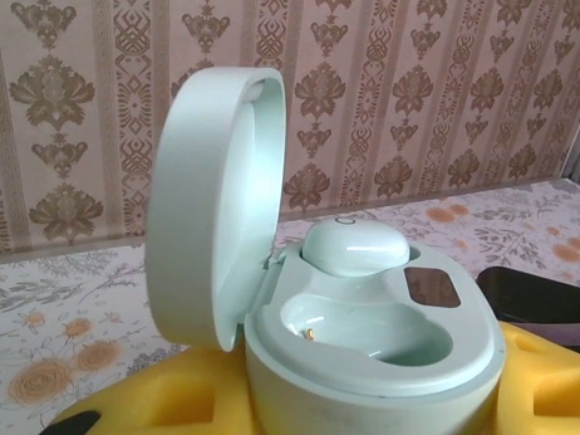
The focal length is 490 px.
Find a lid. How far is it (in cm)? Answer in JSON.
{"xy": [216, 179], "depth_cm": 5.3}
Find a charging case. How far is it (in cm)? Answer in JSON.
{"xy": [373, 370], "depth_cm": 5.9}
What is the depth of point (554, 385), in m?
0.067
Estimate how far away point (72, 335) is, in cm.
41.8
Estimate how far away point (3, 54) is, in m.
0.431
